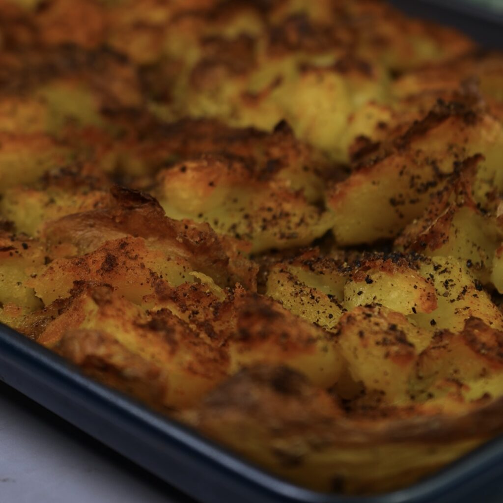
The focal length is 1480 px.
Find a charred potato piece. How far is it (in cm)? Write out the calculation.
Location: (329, 436)
Opposite edges: (178, 416), (482, 441)
Apparent size = √((482 - 178)² + (441 - 416)²) = 305 px
True size ≈ 7.0 cm
Distance = focal length · true size / apparent size = 1480 · 7.0 / 305 = 34.0 cm
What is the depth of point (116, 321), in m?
0.384
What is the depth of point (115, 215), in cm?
43.8
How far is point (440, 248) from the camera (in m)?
0.440
